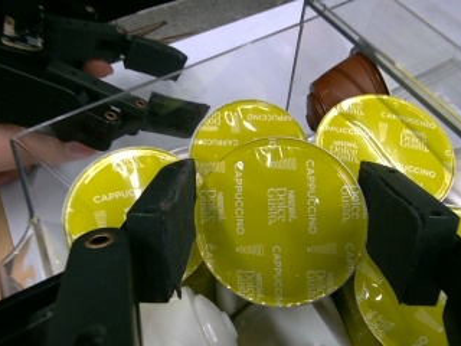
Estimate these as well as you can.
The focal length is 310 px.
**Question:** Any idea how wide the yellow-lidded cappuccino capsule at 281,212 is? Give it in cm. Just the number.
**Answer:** 4.5

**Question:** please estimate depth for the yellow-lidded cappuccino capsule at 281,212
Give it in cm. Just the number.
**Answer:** 8.1

